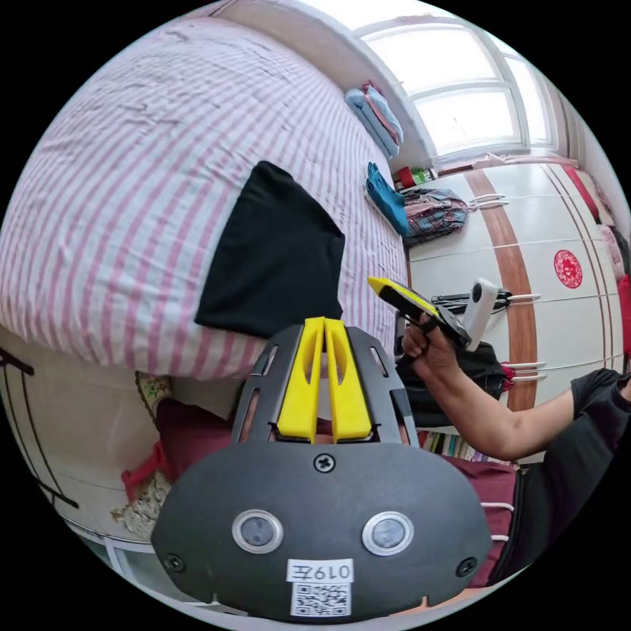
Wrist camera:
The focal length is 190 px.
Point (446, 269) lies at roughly 135.6 centimetres from the camera.
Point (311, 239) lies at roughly 40.3 centimetres from the camera.
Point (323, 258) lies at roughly 41.7 centimetres from the camera.
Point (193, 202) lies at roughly 23.4 centimetres from the camera.
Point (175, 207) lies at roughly 21.2 centimetres from the camera.
